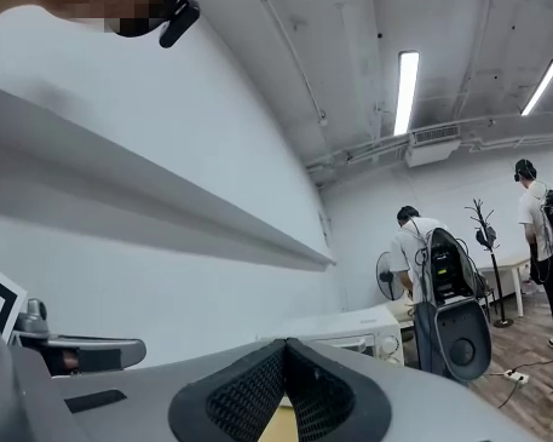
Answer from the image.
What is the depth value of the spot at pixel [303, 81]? Depth: 1.80 meters.
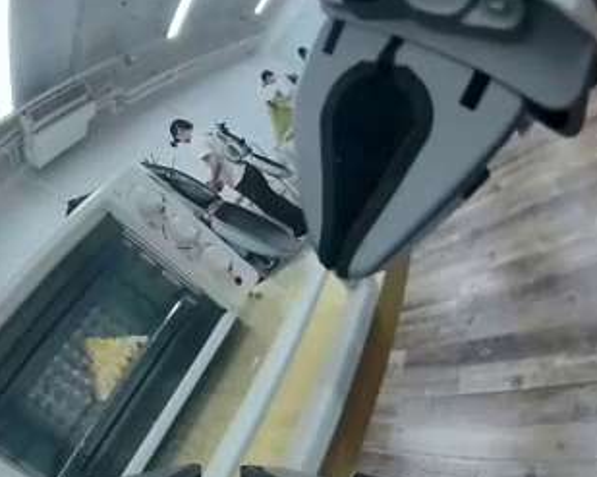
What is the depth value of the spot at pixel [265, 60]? Depth: 6.02 meters.
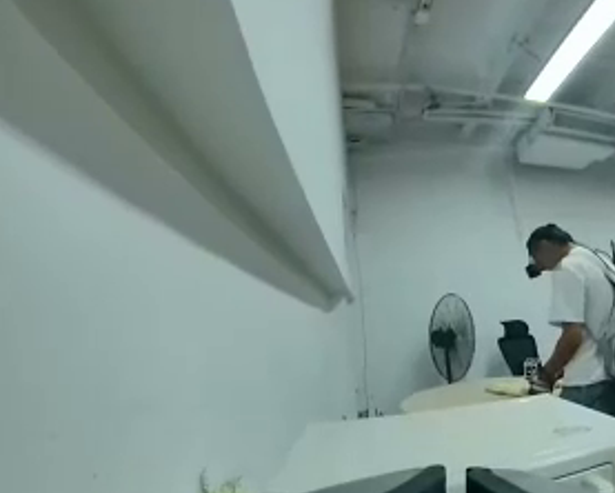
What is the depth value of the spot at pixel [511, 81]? Depth: 2.51 meters.
